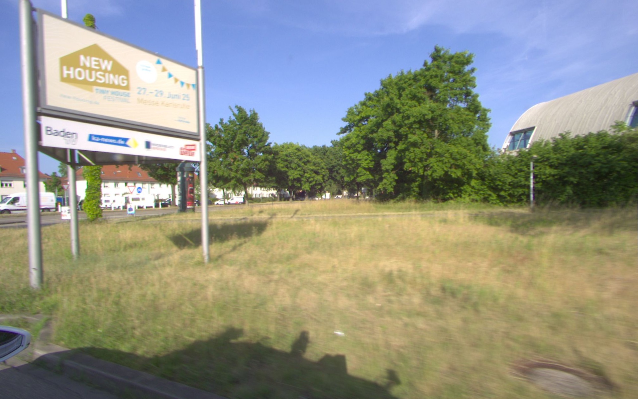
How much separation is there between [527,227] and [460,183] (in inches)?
658

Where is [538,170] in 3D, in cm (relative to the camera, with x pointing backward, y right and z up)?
(-2210, 1482, 230)

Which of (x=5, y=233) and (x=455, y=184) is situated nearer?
(x=5, y=233)

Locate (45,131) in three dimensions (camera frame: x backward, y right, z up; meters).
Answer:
(-5.22, -4.39, 1.13)

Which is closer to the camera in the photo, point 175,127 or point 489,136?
point 175,127

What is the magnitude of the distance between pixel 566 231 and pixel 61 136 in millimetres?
14219

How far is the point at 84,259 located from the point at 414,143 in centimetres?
2366

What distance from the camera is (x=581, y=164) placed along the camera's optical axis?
2064cm

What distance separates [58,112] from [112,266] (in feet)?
10.2

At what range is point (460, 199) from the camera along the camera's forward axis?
2718cm

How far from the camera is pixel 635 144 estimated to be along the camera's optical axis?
1934 cm

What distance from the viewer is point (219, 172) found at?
117 ft

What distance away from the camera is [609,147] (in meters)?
20.7

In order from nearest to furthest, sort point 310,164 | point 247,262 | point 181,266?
point 181,266
point 247,262
point 310,164

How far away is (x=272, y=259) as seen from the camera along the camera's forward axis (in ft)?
26.7

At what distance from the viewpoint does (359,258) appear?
7.83 metres

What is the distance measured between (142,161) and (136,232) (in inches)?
218

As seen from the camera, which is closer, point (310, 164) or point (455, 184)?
point (455, 184)

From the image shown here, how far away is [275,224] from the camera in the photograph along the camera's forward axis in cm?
1507

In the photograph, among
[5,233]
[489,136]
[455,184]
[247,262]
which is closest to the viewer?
[247,262]

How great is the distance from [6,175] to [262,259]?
8127cm

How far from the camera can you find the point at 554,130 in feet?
144

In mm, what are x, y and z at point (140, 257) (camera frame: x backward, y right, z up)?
(-8290, -4540, -1263)
